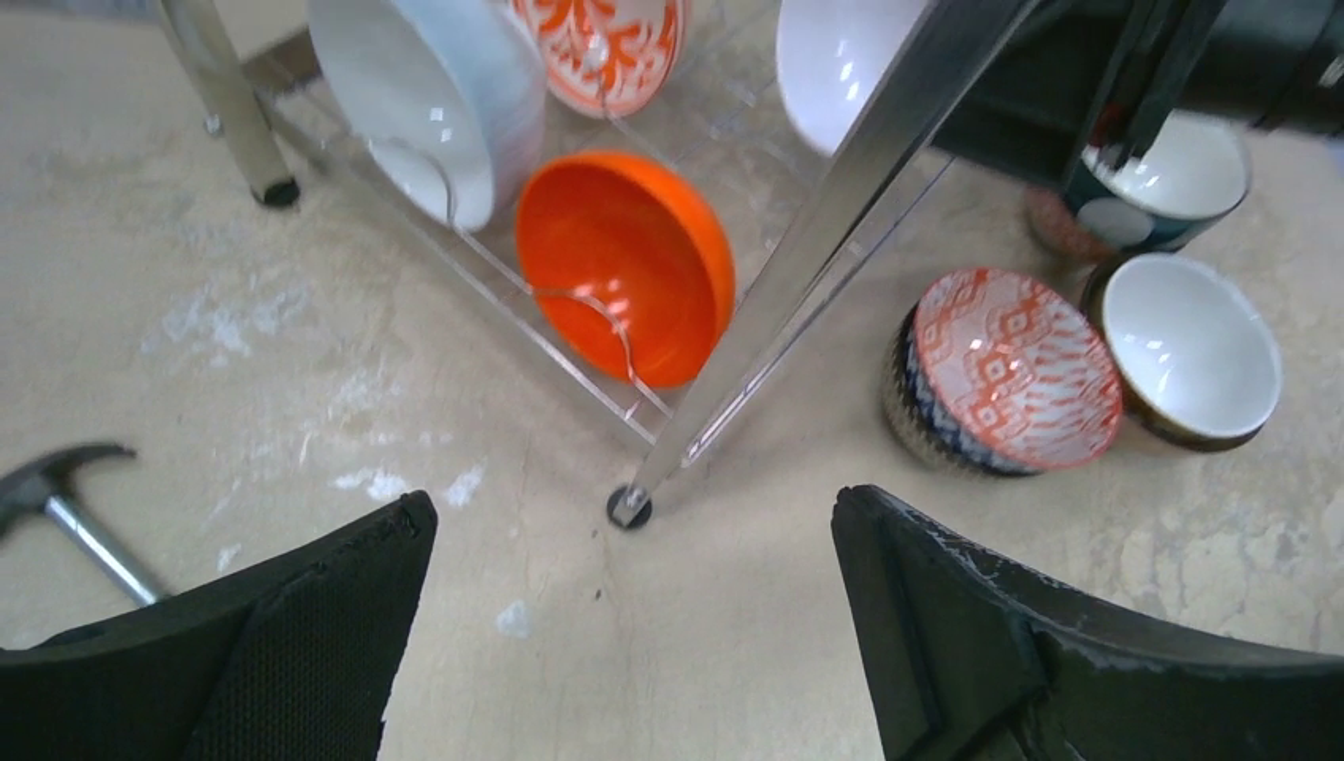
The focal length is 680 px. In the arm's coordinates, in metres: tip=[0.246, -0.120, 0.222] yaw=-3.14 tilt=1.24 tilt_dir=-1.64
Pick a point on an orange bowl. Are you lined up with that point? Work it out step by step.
Orange bowl: at (623, 241)
Spot straight below the gripper: (573, 599)
Offset right in the picture ≈ 0.006 m
Offset up in the picture ≈ 0.147 m
Picture right, in the arm's axes = (cos(yaw), sin(yaw)) = (cos(-3.14), sin(-3.14)) = (-1.000, -0.002)
Picture up, in the arm's axes = (-sin(yaw), cos(yaw)) = (0.002, -1.000)
Move = offset right × picture right + offset up × picture up = 0.006 × (-1.000, -0.002) + 0.147 × (0.002, -1.000) = (-0.006, -0.147) m
New position = tip + move = (0.246, -0.120) + (-0.006, -0.147) = (0.240, -0.267) m
Length of the move = √((-0.006)² + (-0.147)²) = 0.147 m
Lined up (within 0.02 m)? 0.147 ≥ 0.02, so no
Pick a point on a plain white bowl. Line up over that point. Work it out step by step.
Plain white bowl: at (463, 46)
Spot straight below the gripper: (573, 599)
Offset right in the picture ≈ -0.067 m
Offset up in the picture ≈ 0.192 m
Picture right, in the arm's axes = (cos(yaw), sin(yaw)) = (cos(-3.14), sin(-3.14)) = (-1.000, -0.002)
Picture up, in the arm's axes = (-sin(yaw), cos(yaw)) = (0.002, -1.000)
Move = offset right × picture right + offset up × picture up = -0.067 × (-1.000, -0.002) + 0.192 × (0.002, -1.000) = (0.067, -0.192) m
New position = tip + move = (0.246, -0.120) + (0.067, -0.192) = (0.313, -0.312) m
Length of the move = √(0.067² + (-0.192)²) = 0.203 m
Already lined up (within 0.02 m)? 0.203 ≥ 0.02, so no
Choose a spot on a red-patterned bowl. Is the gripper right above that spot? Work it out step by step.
Red-patterned bowl: at (1015, 371)
Spot straight below the gripper: (573, 599)
Offset right in the picture ≈ 0.243 m
Offset up in the picture ≈ 0.130 m
Picture right, in the arm's axes = (cos(yaw), sin(yaw)) = (cos(-3.14), sin(-3.14)) = (-1.000, -0.002)
Picture up, in the arm's axes = (-sin(yaw), cos(yaw)) = (0.002, -1.000)
Move = offset right × picture right + offset up × picture up = 0.243 × (-1.000, -0.002) + 0.130 × (0.002, -1.000) = (-0.243, -0.130) m
New position = tip + move = (0.246, -0.120) + (-0.243, -0.130) = (0.003, -0.250) m
Length of the move = √((-0.243)² + (-0.130)²) = 0.276 m
Lined up (within 0.02 m)? 0.276 ≥ 0.02, so no
